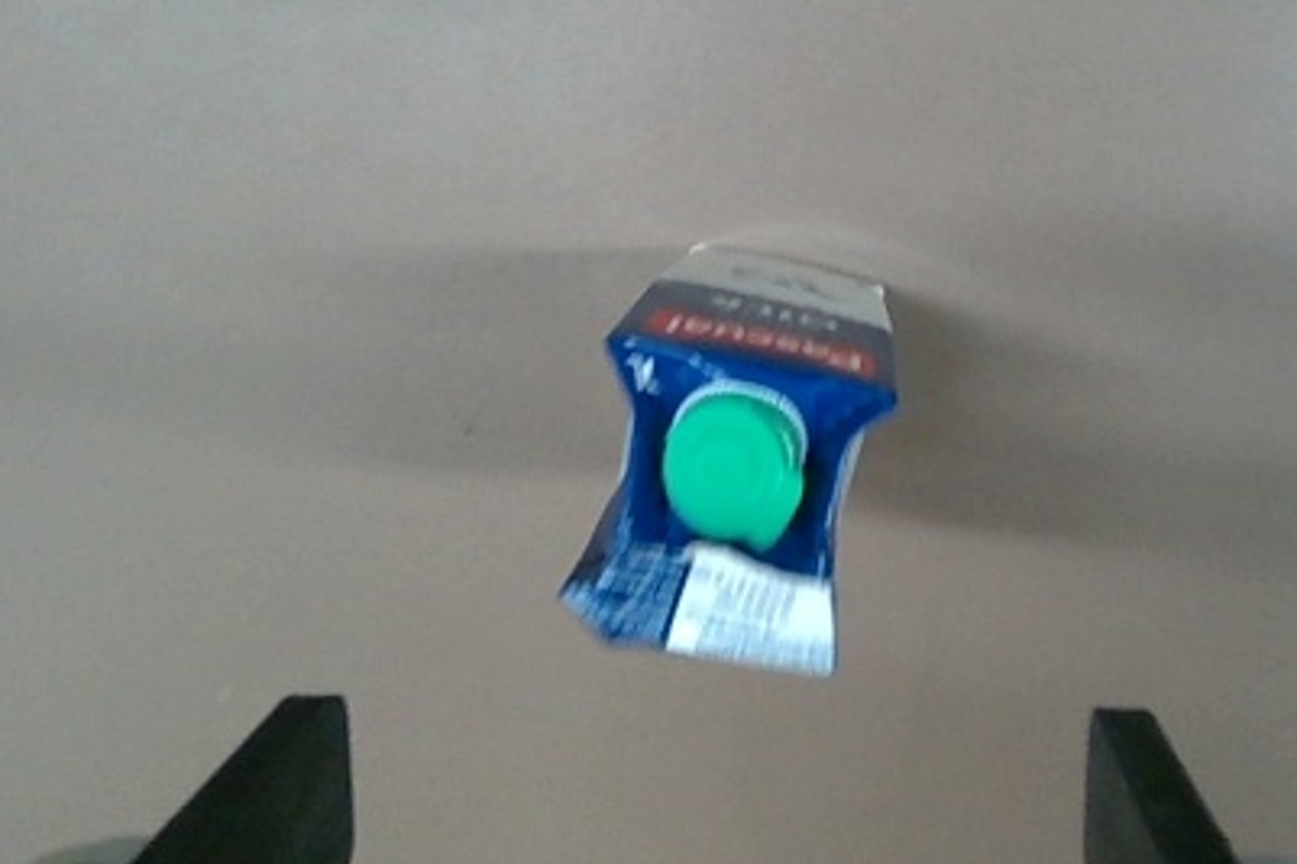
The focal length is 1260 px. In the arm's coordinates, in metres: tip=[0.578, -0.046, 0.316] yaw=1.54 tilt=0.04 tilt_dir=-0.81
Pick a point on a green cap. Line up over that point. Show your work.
Green cap: at (735, 448)
Where the gripper would land: (769, 513)
Offset right in the picture ≈ -0.007 m
Offset up in the picture ≈ 0.015 m
Picture right, in the arm's axes = (cos(yaw), sin(yaw)) = (cos(1.54), sin(1.54)) = (0.031, 1.000)
Picture up, in the arm's axes = (-sin(yaw), cos(yaw)) = (-1.000, 0.031)
Move = offset right × picture right + offset up × picture up = -0.007 × (0.031, 1.000) + 0.015 × (-1.000, 0.031) = (-0.015, -0.007) m
Goal = tip + move = (0.578, -0.046) + (-0.015, -0.007) = (0.563, -0.053) m
Length of the move = √((-0.015)² + (-0.007)²) = 0.017 m
Lined up before the move (within 0.02 m)? 0.017 < 0.02, so yes
